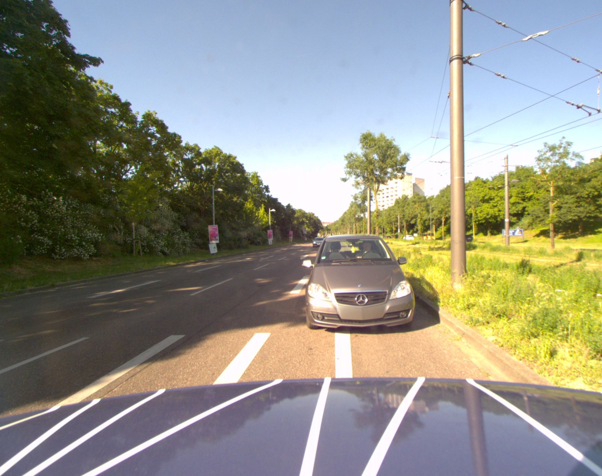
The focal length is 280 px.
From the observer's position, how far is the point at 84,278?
13.0 metres

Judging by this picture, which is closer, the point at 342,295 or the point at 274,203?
the point at 342,295

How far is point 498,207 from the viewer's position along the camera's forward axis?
4371 centimetres

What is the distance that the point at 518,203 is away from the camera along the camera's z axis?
140 feet

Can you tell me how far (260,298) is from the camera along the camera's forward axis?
8.01 m

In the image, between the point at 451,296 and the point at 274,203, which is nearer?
the point at 451,296

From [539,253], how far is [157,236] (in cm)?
2740

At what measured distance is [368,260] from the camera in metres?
5.88

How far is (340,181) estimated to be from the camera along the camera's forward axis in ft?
67.6

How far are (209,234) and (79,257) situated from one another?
14.1m

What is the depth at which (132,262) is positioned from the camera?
1832 cm

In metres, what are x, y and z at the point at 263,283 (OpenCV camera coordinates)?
(-1.34, 1.69, 10.63)

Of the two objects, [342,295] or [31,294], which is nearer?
[342,295]

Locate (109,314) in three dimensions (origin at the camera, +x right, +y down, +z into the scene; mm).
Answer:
(-4450, 1806, 7024)

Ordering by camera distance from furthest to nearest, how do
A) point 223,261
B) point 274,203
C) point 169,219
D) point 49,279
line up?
point 274,203 > point 169,219 > point 223,261 > point 49,279

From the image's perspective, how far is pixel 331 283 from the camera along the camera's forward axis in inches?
176

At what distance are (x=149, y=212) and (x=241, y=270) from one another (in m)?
13.0

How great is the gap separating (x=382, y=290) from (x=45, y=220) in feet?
60.7

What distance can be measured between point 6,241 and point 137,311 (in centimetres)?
1145

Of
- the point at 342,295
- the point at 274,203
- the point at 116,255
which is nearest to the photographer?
the point at 342,295

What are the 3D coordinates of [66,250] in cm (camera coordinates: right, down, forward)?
(-1199, 63, 1563)

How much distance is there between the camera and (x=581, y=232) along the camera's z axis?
102 ft

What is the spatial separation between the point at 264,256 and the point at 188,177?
1081cm
